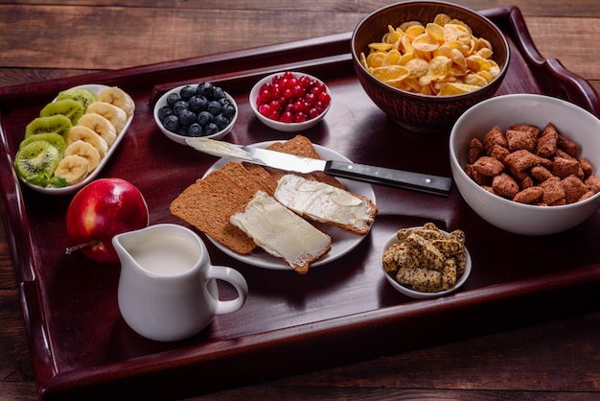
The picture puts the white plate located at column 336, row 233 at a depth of 34.2 in.
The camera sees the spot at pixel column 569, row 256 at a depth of 34.0 in.
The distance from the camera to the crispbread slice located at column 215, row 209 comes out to 34.5 in.
